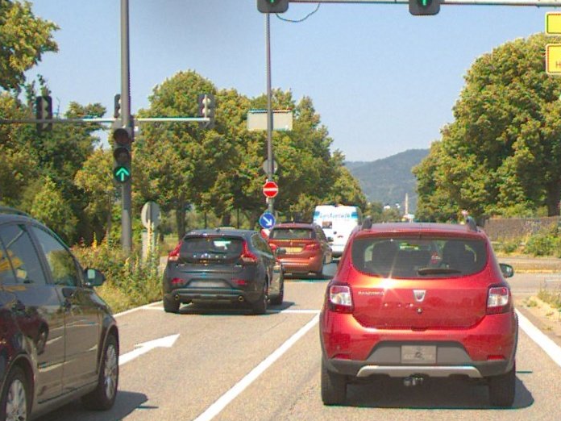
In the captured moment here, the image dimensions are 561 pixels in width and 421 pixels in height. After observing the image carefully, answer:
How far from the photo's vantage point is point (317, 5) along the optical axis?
27401 millimetres

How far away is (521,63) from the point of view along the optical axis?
76242 mm

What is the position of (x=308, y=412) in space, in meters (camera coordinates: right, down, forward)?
(0.24, 1.61, 10.95)

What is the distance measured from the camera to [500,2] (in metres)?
27.0

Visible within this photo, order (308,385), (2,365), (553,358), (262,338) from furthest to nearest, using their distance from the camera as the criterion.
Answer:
(262,338), (553,358), (308,385), (2,365)

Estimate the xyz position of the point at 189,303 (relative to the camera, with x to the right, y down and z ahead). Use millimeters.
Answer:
(-1541, 1521, 22561)

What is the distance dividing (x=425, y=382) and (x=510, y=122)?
6834cm

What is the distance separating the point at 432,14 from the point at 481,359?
17.1 meters

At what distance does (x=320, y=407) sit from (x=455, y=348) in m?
1.55

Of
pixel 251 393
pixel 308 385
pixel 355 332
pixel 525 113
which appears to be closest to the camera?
pixel 355 332

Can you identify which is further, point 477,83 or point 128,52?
point 477,83

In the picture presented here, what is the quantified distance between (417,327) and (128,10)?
18.6 m

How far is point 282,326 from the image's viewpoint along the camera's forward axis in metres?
20.4

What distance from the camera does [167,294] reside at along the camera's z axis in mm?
22005

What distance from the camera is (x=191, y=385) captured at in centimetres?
1270

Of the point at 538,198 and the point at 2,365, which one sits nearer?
the point at 2,365

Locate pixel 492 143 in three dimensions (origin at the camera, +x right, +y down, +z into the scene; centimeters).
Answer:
(1281, -391, 7807)

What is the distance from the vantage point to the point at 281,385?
1265cm

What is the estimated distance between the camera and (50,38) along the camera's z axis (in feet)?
158

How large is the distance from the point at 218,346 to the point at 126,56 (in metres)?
12.2

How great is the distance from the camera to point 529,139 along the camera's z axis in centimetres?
7587

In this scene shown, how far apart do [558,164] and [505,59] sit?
7.07m
